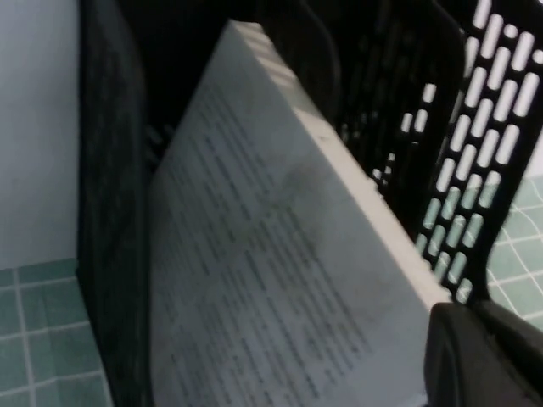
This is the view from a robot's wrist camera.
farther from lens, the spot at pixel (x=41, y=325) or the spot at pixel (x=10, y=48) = spot at pixel (x=41, y=325)
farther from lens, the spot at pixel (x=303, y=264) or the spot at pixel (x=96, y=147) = spot at pixel (x=96, y=147)
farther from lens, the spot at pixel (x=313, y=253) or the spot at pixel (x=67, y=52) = spot at pixel (x=67, y=52)
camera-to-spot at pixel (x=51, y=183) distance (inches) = 14.4
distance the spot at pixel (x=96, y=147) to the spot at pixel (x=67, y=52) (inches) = 2.2
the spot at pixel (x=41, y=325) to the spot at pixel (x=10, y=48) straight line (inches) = 8.6
